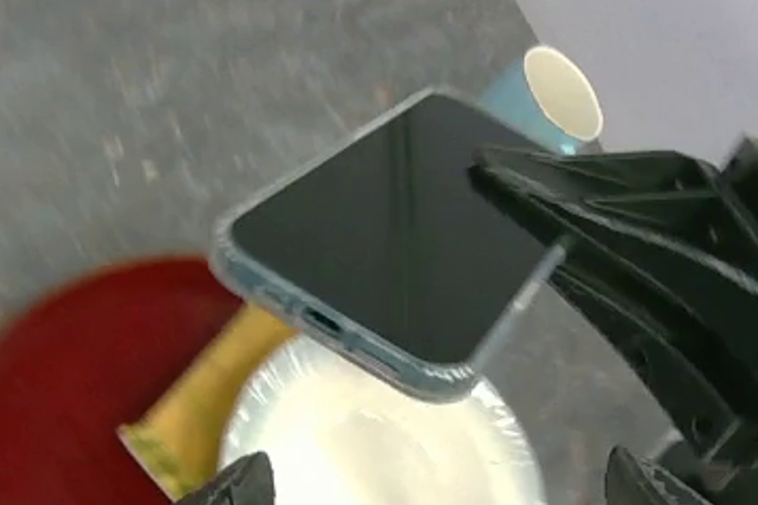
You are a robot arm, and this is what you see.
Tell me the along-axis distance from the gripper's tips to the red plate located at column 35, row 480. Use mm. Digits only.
128
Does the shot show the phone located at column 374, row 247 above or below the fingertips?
above
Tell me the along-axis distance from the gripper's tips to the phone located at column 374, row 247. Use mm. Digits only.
82
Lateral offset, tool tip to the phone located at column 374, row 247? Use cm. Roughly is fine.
left 2
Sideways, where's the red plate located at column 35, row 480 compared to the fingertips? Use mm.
left 195
